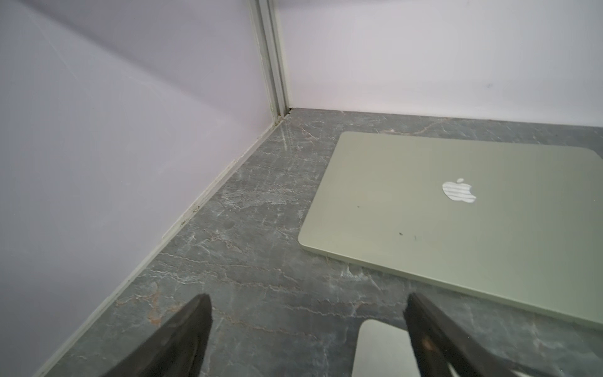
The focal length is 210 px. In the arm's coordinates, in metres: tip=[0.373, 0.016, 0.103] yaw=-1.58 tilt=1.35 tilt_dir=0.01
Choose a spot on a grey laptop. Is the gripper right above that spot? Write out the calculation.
Grey laptop: at (476, 217)
Going straight down, the gripper lands at: (316, 361)
Error right in the image ~ 0.163 m
Error up in the image ~ 0.098 m
Image right, in the arm's axes = (cos(yaw), sin(yaw)) = (cos(-1.58), sin(-1.58)) = (-0.009, -1.000)
Image up, in the arm's axes = (-sin(yaw), cos(yaw)) = (1.000, -0.009)
Move = error right * image right + error up * image up = 0.163 * (-0.009, -1.000) + 0.098 * (1.000, -0.009) = (0.097, -0.164) m
Goal = tip + move = (0.373, 0.016) + (0.097, -0.164) = (0.470, -0.148) m
Distance to move = sqrt(0.097**2 + (-0.164)**2) = 0.191 m
Lined up (within 0.02 m)? 0.191 >= 0.02, so no
